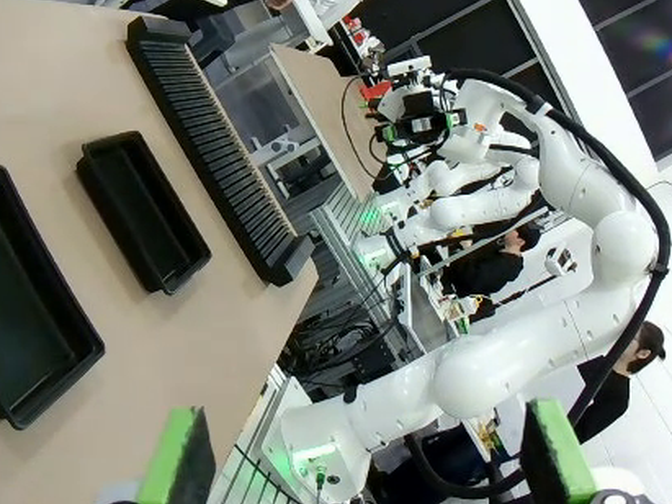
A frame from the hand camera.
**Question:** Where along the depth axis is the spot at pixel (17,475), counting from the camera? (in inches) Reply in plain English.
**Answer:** In this image, the depth of the spot at pixel (17,475) is roughly 14.5 inches.

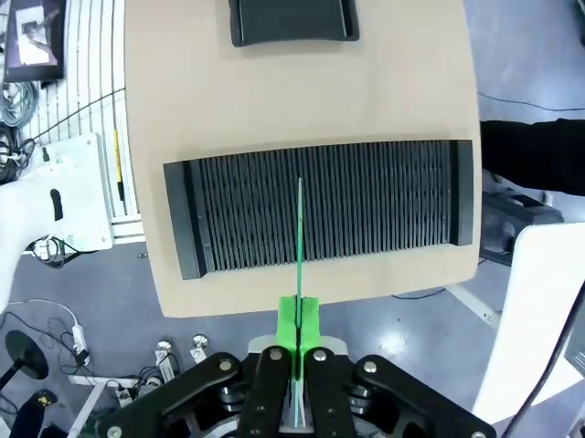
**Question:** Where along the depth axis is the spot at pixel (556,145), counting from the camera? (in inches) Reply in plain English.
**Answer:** In this image, the depth of the spot at pixel (556,145) is roughly 29.3 inches.

